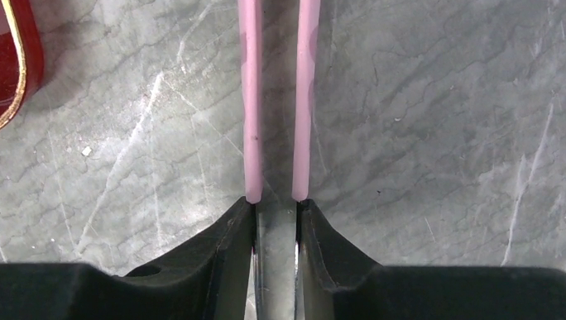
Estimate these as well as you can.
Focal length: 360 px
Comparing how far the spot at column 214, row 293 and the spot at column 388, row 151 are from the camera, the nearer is the spot at column 214, row 293.
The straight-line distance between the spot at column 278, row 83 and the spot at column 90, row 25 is 72 mm.
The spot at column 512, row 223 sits 153 mm from the camera.
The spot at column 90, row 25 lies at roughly 133 mm from the camera.
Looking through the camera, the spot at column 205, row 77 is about 137 mm away.
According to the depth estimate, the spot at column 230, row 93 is 139 mm from the camera.
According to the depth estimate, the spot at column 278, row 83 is 137 mm from the camera.
